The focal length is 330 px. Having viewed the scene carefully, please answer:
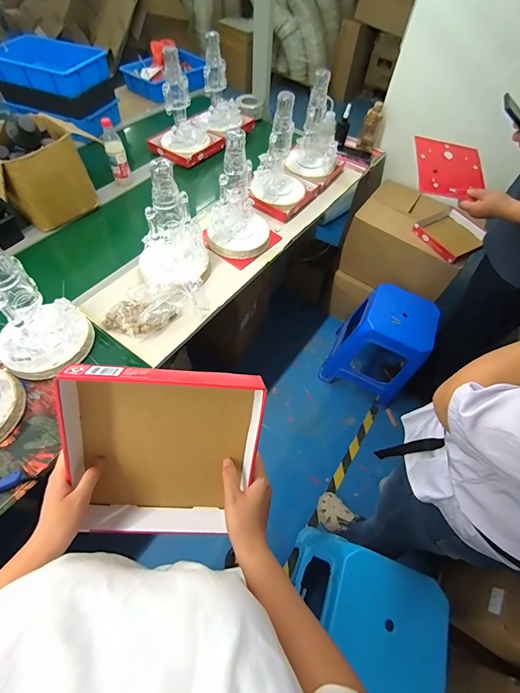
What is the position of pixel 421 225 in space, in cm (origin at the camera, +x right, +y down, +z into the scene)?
(70.6, -52.9, 144.1)

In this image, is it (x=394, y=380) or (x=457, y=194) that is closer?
(x=457, y=194)

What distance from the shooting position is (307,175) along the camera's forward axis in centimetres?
131.3

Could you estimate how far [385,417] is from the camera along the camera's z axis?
159.7 cm

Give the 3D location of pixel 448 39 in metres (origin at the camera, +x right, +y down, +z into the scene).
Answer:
(0.699, -1.136, 1.221)

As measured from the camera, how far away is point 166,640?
0.247 meters

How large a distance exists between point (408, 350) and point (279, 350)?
0.732 meters

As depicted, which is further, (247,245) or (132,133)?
(132,133)

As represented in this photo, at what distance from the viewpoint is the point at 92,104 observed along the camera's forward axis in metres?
1.444

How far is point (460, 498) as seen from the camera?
56.8 cm

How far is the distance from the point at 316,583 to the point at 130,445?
0.960 m

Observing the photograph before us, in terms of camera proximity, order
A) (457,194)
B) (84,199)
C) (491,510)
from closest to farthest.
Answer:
(491,510)
(457,194)
(84,199)

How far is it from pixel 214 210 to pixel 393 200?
94.4cm

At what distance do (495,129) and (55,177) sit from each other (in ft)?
5.233

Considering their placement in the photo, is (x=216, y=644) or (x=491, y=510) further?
(x=491, y=510)

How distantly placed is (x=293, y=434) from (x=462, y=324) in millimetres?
822

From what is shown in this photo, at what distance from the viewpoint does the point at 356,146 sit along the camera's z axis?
1545mm

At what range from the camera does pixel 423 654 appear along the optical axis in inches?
31.14

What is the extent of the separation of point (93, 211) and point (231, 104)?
81.1 cm

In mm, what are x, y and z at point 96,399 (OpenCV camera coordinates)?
(-204, 66, 412)

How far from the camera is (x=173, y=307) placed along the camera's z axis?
0.870 m

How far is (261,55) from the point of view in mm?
1522

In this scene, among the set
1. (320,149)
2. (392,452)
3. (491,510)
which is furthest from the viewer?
(320,149)
